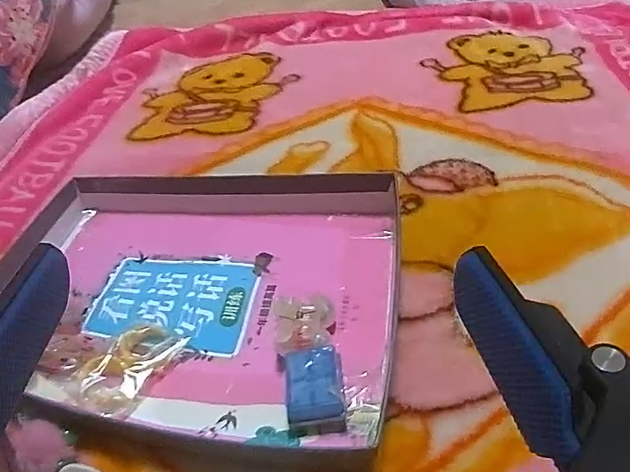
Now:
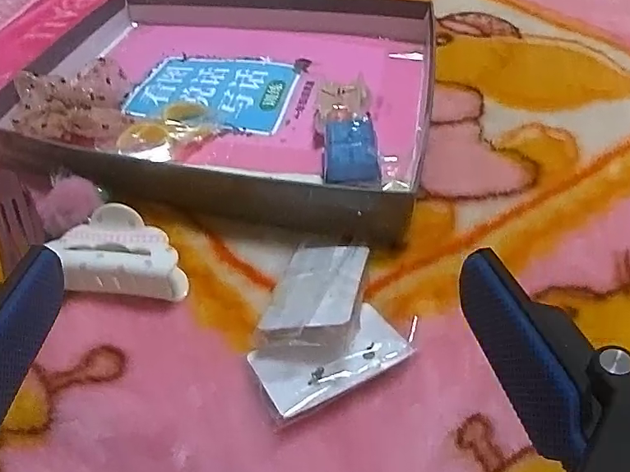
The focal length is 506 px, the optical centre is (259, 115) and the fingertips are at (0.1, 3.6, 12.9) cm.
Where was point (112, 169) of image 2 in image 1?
[74, 417]
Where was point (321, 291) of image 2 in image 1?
out of view
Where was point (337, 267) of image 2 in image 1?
out of view
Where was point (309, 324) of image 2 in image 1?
out of view
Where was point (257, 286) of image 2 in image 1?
out of view
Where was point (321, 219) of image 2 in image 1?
[286, 465]
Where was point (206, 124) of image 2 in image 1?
[166, 352]
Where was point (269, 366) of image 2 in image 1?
out of view
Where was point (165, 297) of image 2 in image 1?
out of view
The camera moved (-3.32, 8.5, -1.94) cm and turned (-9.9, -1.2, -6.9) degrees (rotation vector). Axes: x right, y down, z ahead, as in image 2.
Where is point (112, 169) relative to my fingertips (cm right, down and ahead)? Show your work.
In image 1: (74, 417)
Lens distortion: too large to triangulate
Estimated depth ≈ 28.7 cm
Right of the camera ≈ -8.7 cm
Down from the camera ≈ 3.2 cm
From the fingertips = (right, down, depth) - fingertips = (-8.7, 3.2, 28.7) - (0.1, 3.6, 12.9) = (-8.8, -0.4, 15.8) cm
Would the fingertips close on that exact spot? no
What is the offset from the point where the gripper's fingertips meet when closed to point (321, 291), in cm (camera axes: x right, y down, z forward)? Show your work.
In image 1: out of view, so can't triangulate
Estimated depth ≈ 20.9 cm
Right of the camera ≈ 2.7 cm
Down from the camera ≈ 7.6 cm
From the fingertips = (right, down, depth) - fingertips = (2.7, 7.6, 20.9) - (0.1, 3.6, 12.9) = (2.6, 4.0, 8.0) cm
Would the fingertips close on that exact spot? no
